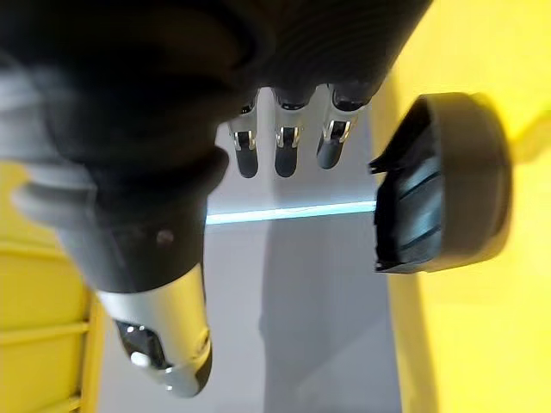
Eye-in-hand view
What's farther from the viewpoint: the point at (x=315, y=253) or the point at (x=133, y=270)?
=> point at (x=315, y=253)
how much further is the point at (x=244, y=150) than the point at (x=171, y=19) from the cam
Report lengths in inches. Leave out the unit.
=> 5.5
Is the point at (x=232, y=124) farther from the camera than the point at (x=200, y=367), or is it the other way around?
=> point at (x=232, y=124)
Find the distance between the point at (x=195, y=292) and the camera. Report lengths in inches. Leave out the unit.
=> 3.3
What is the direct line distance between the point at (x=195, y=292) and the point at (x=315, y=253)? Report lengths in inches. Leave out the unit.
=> 30.7
